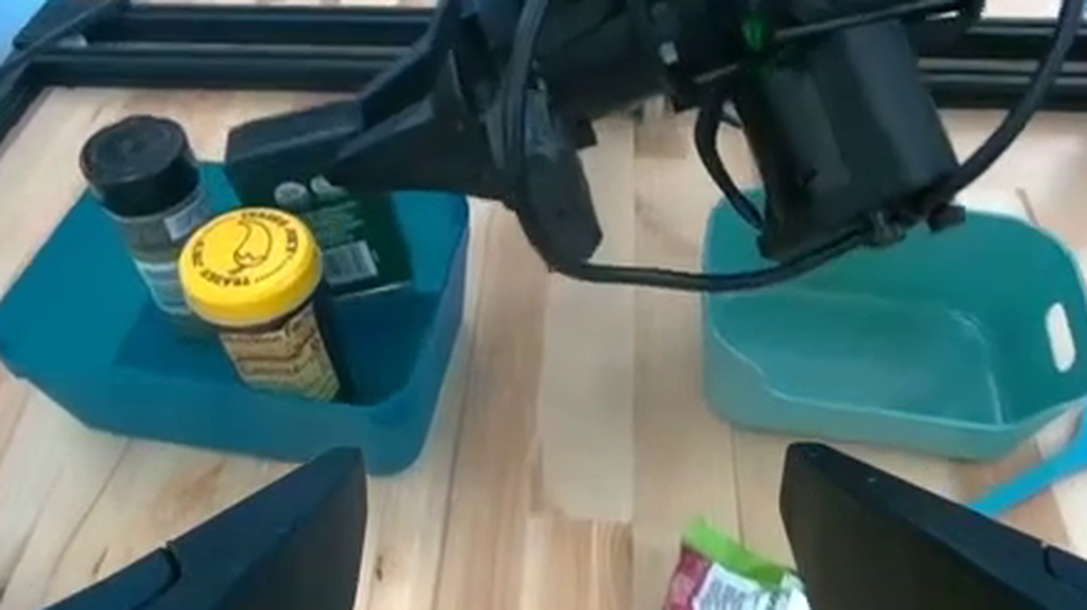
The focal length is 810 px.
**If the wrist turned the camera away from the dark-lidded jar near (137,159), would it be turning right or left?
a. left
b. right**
b. right

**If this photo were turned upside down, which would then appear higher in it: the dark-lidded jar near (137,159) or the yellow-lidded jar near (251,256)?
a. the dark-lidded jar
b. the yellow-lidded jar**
b. the yellow-lidded jar

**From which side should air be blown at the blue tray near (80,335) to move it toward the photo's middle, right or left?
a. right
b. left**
b. left

